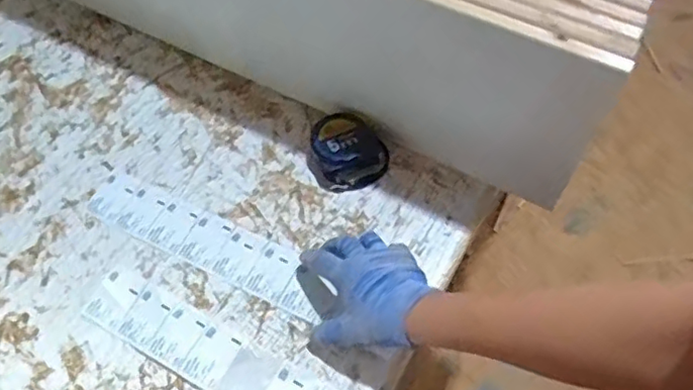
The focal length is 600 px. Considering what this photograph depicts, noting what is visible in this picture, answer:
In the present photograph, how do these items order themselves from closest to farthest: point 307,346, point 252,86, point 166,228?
point 307,346
point 166,228
point 252,86

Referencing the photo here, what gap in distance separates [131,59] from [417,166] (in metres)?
0.394

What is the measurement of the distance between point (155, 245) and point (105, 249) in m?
0.052

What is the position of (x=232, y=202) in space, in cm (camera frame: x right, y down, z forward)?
(-12.5, 0.8, 66.1)

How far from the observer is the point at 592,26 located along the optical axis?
19.13 inches

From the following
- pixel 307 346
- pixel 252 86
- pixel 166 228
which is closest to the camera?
pixel 307 346

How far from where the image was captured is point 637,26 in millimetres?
484

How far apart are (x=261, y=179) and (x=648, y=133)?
3.581ft

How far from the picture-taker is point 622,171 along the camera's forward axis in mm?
1388

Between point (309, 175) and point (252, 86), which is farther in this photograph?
point (252, 86)

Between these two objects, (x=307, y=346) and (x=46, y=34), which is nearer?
(x=307, y=346)

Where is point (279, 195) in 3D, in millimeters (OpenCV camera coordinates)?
(-74, 1, 663)

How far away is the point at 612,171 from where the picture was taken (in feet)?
4.558

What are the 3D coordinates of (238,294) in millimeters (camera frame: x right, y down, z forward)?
(-109, 101, 606)

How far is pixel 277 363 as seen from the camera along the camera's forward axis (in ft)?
1.863

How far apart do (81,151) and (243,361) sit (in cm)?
32.9

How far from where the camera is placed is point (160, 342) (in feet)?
1.890

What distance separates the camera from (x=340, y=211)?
2.133 ft

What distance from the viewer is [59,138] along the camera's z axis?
0.713 m

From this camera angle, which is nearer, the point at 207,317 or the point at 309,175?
the point at 207,317

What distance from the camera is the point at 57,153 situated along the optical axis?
703 mm

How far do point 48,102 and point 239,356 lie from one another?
0.416m

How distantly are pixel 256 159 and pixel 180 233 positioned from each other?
0.394 ft
